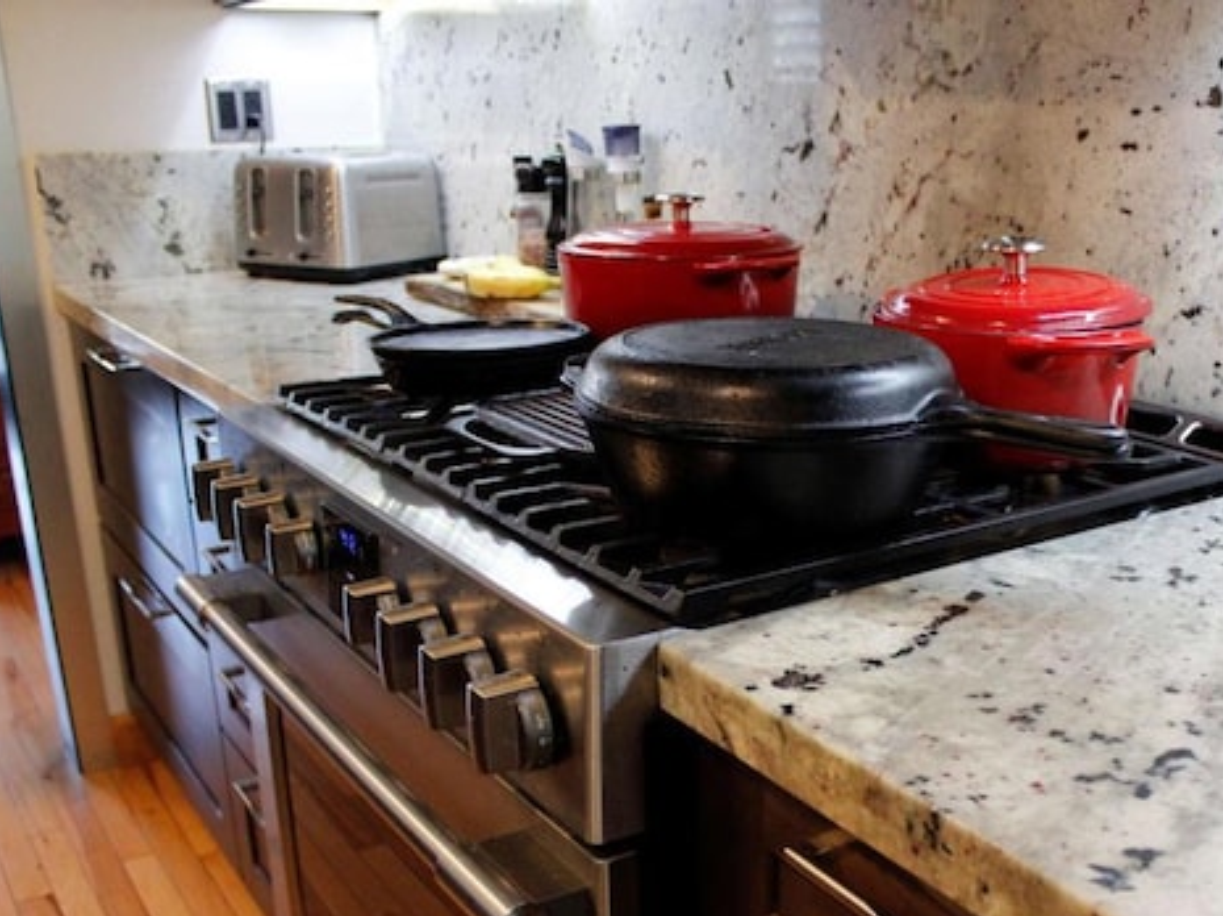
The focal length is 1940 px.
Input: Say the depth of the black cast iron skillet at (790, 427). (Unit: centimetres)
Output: 136.7 centimetres
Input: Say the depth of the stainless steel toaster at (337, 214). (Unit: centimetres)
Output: 293.1 centimetres
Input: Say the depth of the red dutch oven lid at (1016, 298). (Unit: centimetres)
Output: 162.8 centimetres
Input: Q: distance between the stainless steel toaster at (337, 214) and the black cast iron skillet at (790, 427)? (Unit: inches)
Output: 69.3 inches
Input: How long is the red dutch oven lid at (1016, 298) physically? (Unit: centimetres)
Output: 22.6 centimetres
